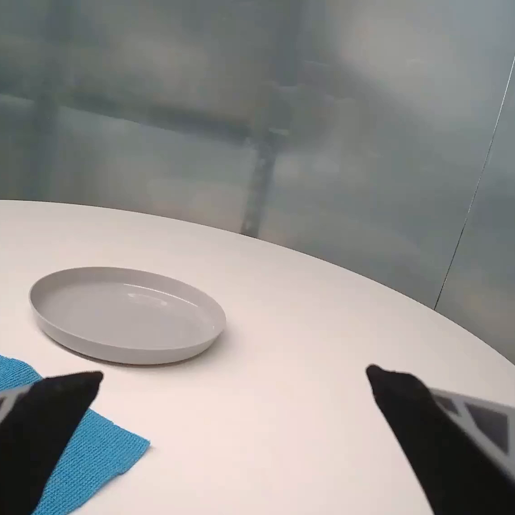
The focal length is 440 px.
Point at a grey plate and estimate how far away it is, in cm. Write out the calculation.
Location: (117, 315)
Endpoints: (31, 304), (223, 328)
Span in the image = sqrt((223 - 31)**2 + (328 - 304)**2) = 193 px
Actual span ~ 17.8 cm
Distance = focal length * actual span / span in the image = 440 * 17.8 / 193 = 40.6 cm
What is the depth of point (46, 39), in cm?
103.9
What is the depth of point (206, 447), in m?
0.28
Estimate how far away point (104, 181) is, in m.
1.09
